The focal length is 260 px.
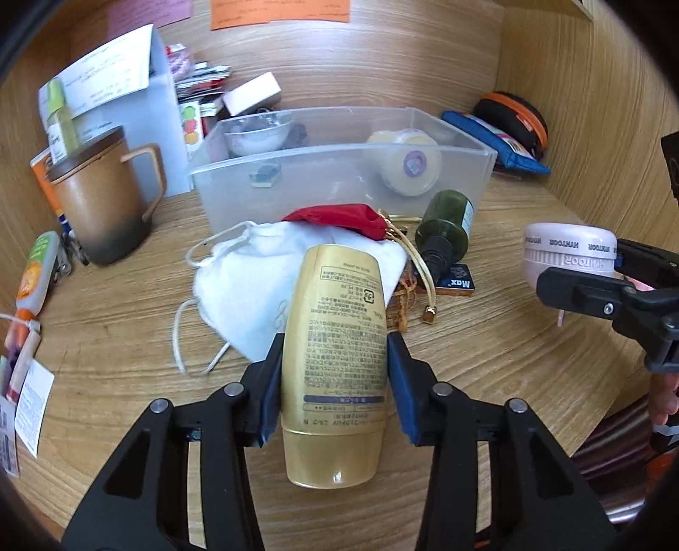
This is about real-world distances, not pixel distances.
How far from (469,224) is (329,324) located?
0.144m

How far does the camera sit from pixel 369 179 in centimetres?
19.0

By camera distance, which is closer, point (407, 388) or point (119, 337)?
point (407, 388)

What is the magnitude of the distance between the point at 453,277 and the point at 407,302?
0.046m

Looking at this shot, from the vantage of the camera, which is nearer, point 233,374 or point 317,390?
point 317,390

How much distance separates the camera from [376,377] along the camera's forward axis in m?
0.097

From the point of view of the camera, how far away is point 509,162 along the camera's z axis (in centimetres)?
29.1

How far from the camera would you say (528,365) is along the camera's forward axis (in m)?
0.131

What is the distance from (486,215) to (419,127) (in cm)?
14.5

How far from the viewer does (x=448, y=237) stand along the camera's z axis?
0.168 meters

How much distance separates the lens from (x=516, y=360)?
135 millimetres

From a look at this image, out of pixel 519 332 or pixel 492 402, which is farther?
pixel 519 332

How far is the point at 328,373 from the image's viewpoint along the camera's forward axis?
0.090 meters

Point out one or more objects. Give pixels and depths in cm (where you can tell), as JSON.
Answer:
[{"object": "gold tube", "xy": [334, 359], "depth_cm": 9.2}, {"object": "red pouch", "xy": [340, 217], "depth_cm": 14.3}, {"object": "small bowl", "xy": [259, 136], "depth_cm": 27.7}, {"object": "dark green bottle", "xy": [448, 223], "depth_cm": 16.6}, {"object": "white drawstring pouch", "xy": [263, 280], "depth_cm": 12.1}, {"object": "clear plastic bin", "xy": [340, 168]}]

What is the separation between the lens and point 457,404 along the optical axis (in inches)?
2.65

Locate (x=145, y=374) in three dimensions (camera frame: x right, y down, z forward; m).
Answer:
(-0.120, 0.061, 0.120)

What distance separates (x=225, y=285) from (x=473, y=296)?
164mm

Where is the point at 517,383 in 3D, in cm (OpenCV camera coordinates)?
(11.0, 6.7, 12.4)
